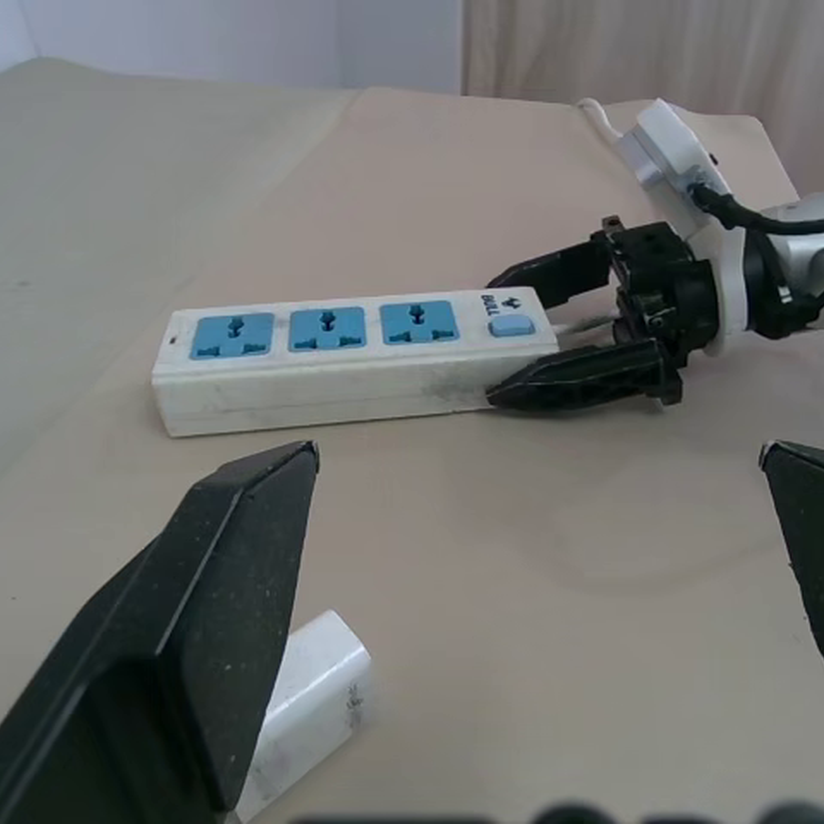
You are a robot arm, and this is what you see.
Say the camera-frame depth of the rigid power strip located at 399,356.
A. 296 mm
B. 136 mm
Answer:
A
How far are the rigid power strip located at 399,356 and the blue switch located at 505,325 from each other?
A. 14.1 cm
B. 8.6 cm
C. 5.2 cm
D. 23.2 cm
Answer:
C
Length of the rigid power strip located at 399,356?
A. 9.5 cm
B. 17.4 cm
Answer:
B
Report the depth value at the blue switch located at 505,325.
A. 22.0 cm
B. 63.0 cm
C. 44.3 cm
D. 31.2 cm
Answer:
D
